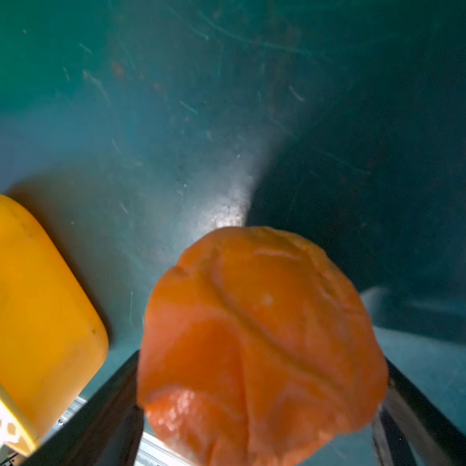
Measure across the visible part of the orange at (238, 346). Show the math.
Physical size: about 6.7 cm
Endpoints: (141, 346), (378, 346)
Size in the image = 378 - 141 = 237 px
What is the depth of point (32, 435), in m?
0.15
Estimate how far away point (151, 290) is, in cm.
15.9
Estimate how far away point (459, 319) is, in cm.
9.3
